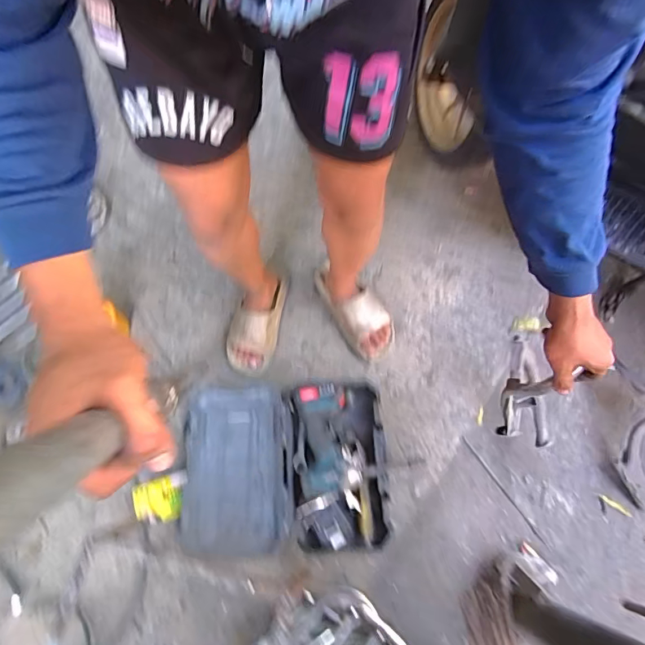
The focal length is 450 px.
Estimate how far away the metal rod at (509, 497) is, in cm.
103.6
